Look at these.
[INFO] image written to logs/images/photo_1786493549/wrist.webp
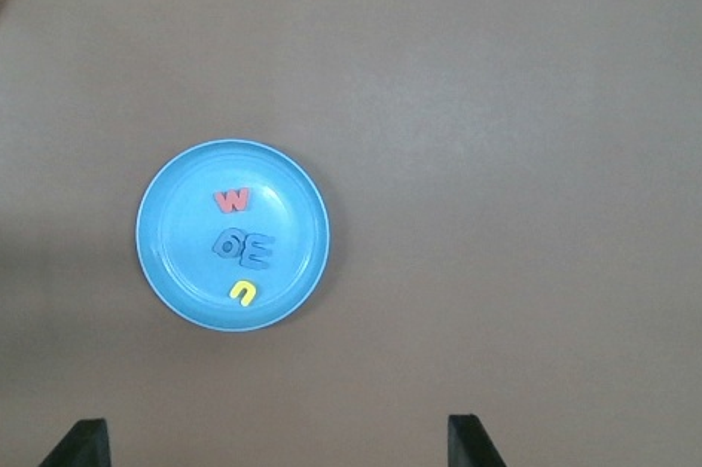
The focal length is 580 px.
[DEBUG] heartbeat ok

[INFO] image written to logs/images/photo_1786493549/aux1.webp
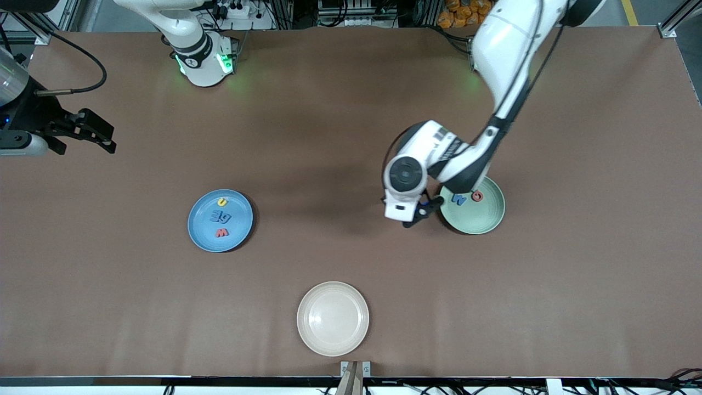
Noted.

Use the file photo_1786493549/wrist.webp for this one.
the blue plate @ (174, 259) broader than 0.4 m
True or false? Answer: false
